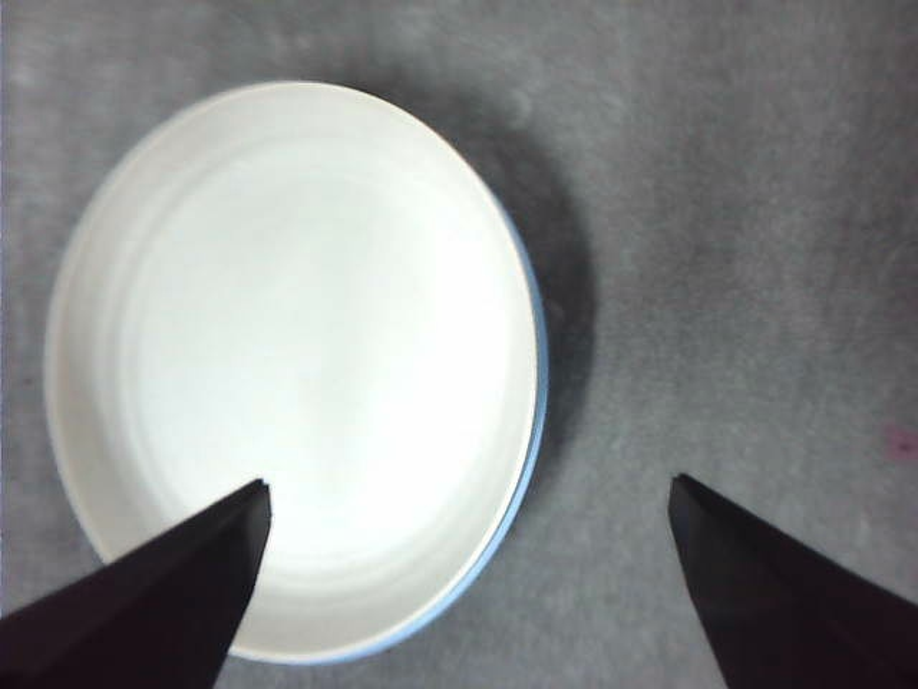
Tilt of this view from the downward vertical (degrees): 23
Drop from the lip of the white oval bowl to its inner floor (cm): 2.9
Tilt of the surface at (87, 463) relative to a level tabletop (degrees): 58
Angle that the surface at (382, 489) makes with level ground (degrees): 3
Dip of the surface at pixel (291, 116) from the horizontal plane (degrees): 43
